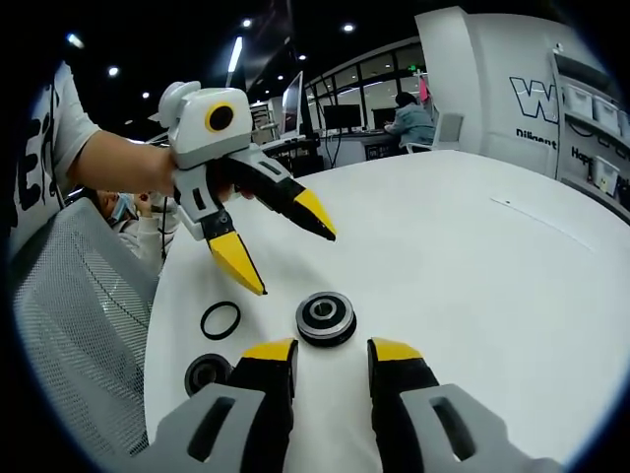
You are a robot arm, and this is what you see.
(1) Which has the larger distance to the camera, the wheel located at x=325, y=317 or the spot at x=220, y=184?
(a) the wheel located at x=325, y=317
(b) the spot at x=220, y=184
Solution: (b) the spot at x=220, y=184
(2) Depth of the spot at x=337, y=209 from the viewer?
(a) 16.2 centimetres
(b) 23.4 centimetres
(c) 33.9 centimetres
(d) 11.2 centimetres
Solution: (c) 33.9 centimetres
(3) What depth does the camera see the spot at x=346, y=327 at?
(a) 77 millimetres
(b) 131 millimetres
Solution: (b) 131 millimetres
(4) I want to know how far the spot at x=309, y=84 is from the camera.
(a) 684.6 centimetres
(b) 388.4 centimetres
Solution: (b) 388.4 centimetres
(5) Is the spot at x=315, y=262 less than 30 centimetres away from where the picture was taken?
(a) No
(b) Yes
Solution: (b) Yes
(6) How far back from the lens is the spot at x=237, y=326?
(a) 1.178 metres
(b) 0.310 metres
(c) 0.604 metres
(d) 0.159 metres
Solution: (d) 0.159 metres
